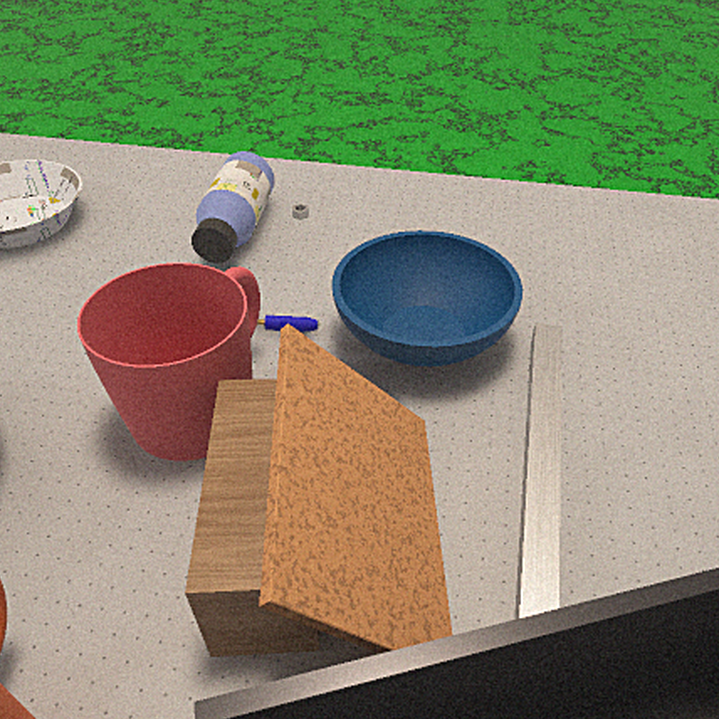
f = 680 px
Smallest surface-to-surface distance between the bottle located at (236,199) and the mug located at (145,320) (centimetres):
8.3
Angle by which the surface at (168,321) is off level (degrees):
85
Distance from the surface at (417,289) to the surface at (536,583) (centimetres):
23.5
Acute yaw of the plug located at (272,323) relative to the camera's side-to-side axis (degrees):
5
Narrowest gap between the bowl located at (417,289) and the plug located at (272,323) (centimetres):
2.3
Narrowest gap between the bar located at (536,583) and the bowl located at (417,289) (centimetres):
1.8
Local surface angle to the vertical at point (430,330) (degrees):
90
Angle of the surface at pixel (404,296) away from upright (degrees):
51
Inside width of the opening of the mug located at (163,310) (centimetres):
8.1
